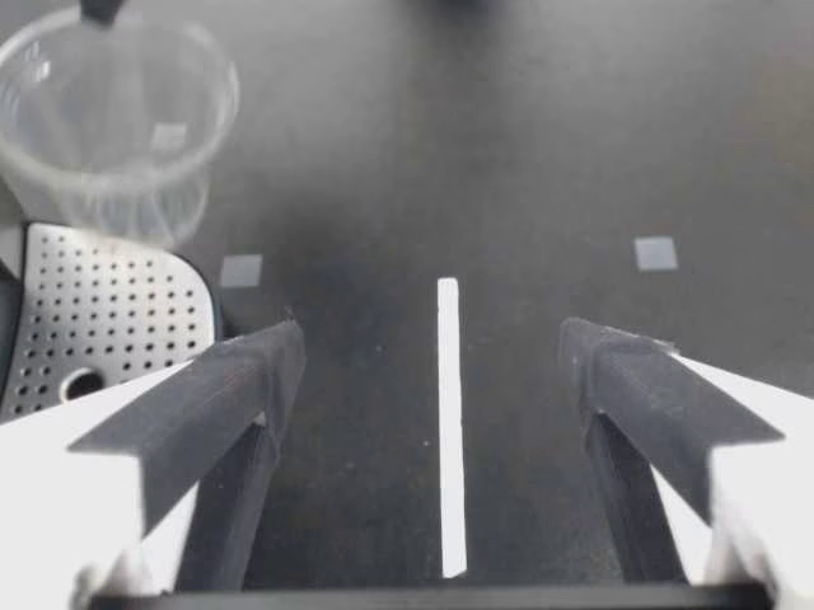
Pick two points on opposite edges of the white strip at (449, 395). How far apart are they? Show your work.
True size ~ 14.7 cm
Edges: (446, 277), (454, 576)
Size in pixels = sqrt((454 - 446)**2 + (576 - 277)**2) = 299 px
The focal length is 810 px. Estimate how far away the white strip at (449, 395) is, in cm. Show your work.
Distance from the camera = focal length * true size / size in pixels = 810 * 14.7 / 299 = 39.8 cm
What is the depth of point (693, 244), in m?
0.417
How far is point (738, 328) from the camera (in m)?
0.392
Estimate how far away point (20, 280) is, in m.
0.392
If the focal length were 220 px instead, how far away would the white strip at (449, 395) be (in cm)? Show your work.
Distance from the camera = focal length * true size / size in pixels = 220 * 14.7 / 299 = 10.8 cm
